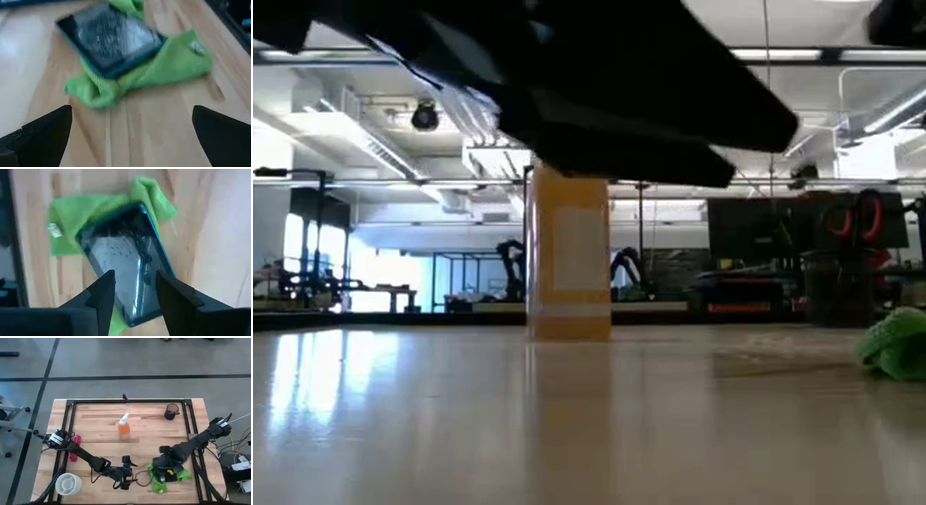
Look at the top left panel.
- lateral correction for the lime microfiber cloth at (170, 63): right
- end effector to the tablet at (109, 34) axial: 188mm
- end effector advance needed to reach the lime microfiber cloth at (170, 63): 125mm
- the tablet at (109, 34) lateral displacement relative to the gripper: left: 20mm
